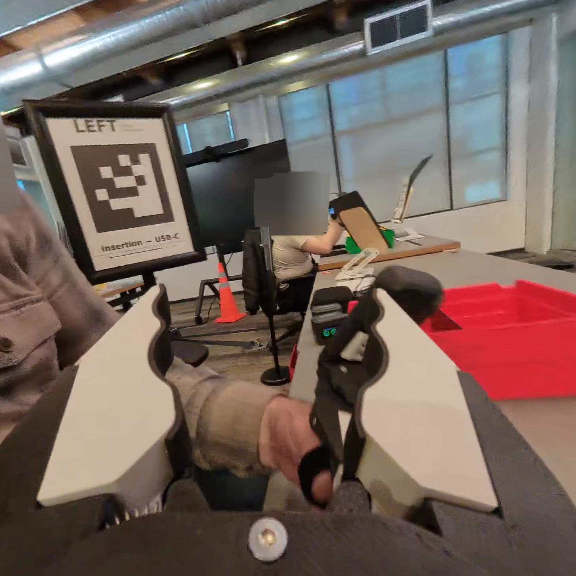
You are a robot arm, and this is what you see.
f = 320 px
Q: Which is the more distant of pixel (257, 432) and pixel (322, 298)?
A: pixel (322, 298)
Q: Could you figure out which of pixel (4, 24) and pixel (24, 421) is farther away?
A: pixel (4, 24)
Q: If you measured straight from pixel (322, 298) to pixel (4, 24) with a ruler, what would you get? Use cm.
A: 339.1
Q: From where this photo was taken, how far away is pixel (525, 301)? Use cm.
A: 53.8
